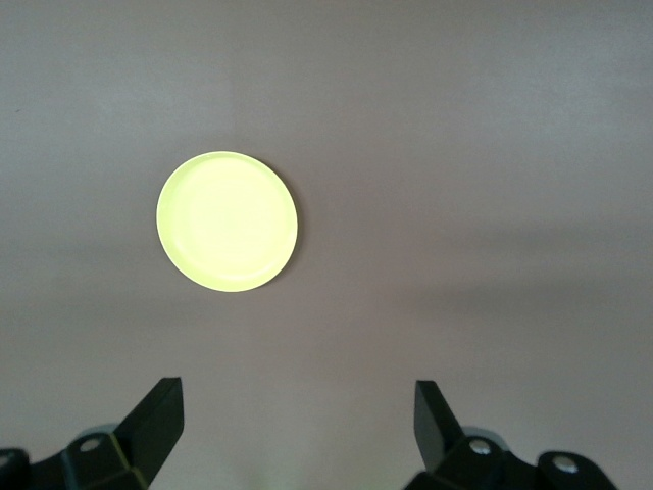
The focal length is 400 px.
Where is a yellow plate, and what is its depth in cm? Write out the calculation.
Pixel: (225, 209)
Opposite edges: (157, 222), (297, 222)
Span in pixels = 297 - 157 = 140 px
Real span ≈ 18.5 cm
Depth = focal length * real span / span in pixels = 400 * 18.5 / 140 = 52.9 cm
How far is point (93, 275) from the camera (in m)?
0.56
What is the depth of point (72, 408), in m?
0.61
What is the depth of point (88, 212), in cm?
53.5
